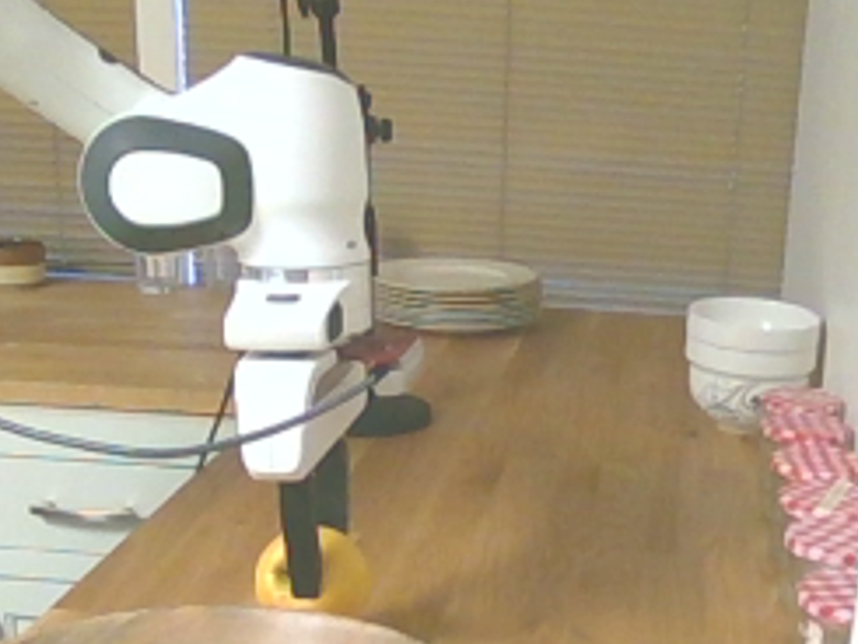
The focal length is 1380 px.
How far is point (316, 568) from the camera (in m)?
0.93
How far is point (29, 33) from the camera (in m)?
0.92
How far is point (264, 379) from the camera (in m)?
0.84
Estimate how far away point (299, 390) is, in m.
0.83
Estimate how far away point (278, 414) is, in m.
0.84
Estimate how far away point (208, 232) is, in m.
0.85
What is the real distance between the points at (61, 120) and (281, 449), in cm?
30.7
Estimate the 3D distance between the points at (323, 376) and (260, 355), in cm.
6.7
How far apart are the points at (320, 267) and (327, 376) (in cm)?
7.7
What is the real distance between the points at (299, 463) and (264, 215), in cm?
15.8
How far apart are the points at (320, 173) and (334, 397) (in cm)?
15.3
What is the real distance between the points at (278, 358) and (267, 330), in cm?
1.9
